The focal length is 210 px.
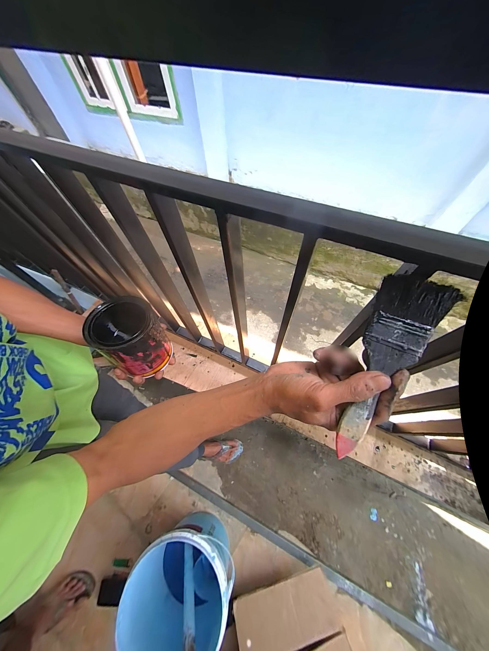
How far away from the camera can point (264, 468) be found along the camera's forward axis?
1053mm

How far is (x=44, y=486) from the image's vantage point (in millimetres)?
194

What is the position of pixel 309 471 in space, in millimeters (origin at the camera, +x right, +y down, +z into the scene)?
(326, 726, 1029)

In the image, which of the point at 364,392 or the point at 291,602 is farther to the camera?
the point at 291,602

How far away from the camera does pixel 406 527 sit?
3.062ft

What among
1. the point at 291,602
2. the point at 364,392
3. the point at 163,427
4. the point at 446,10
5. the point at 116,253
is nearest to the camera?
the point at 446,10

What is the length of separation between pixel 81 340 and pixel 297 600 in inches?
43.69

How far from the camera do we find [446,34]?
0.296 ft

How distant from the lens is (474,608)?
79.9 centimetres

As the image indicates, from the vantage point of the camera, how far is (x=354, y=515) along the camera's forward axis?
952 mm

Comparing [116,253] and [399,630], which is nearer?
[116,253]

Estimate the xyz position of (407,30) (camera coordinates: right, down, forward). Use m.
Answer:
(0.073, -0.132, 0.093)

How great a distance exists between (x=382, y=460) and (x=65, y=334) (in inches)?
35.99

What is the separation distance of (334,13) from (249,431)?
125.8 cm

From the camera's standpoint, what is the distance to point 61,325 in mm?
390

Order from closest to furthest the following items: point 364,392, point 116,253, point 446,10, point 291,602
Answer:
1. point 446,10
2. point 364,392
3. point 116,253
4. point 291,602

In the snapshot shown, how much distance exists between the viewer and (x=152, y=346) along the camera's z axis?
35.5 centimetres

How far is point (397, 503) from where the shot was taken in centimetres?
97.7

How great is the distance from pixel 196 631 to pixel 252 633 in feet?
0.72

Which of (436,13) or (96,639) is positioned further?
(96,639)

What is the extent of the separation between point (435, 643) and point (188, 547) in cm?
94.6

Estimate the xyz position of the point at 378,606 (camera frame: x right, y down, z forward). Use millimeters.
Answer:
(515, 1086, 797)

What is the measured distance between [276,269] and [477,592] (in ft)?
6.53
